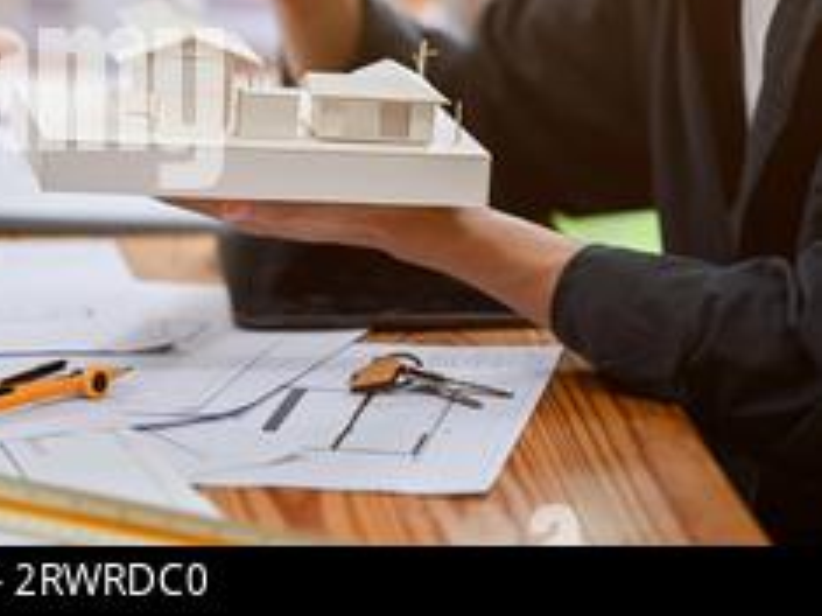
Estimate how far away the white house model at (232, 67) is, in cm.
261.4
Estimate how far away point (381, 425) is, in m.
2.566
